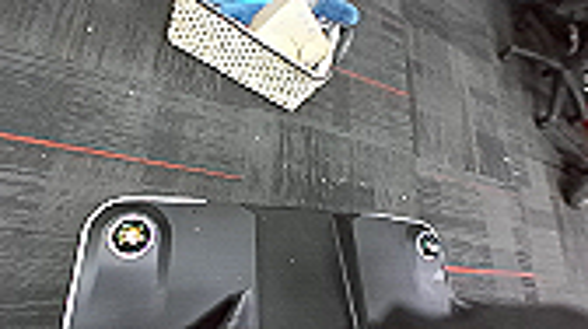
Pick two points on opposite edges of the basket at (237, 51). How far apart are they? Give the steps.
True size ≈ 37.5 cm
Opposite edges: (174, 24), (318, 87)
Size in pixels = √((318 − 174)² + (87 − 24)²) = 157 px
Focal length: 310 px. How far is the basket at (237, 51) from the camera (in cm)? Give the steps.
Depth = focal length × true size / size in pixels = 310 × 37.5 / 157 = 74.0 cm
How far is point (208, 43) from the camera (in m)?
0.761
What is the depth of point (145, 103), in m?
0.729
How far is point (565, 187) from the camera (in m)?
1.605
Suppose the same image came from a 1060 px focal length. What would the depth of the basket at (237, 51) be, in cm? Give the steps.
Depth = focal length × true size / size in pixels = 1060 × 37.5 / 157 = 253.2 cm
